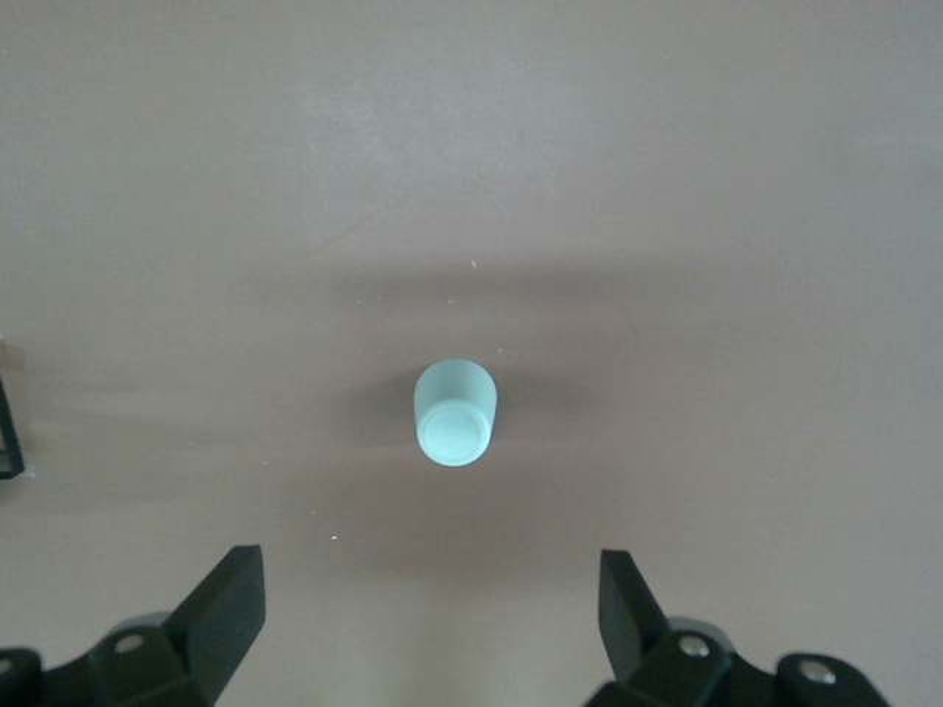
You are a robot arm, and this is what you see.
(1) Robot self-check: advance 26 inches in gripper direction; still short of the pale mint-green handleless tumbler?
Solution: no
